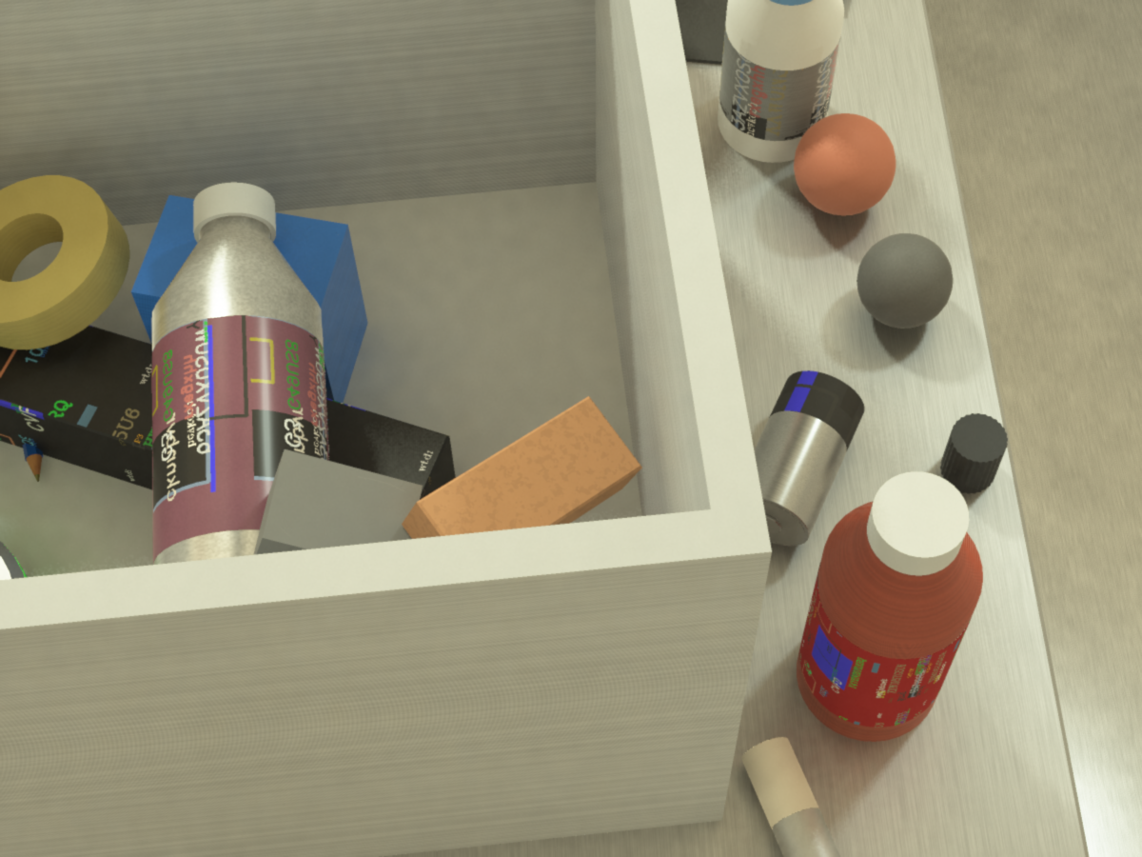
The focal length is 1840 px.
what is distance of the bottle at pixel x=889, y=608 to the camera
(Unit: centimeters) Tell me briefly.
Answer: Roughly 59 centimeters.
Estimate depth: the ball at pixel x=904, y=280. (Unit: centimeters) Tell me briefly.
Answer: Approximately 73 centimeters.
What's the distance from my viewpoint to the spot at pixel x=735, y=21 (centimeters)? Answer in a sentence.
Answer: It's roughly 75 centimeters from the lens.
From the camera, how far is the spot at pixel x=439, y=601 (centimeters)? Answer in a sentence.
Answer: It's 47 centimeters away.
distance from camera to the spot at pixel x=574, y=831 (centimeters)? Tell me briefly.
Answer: Looks like 65 centimeters.
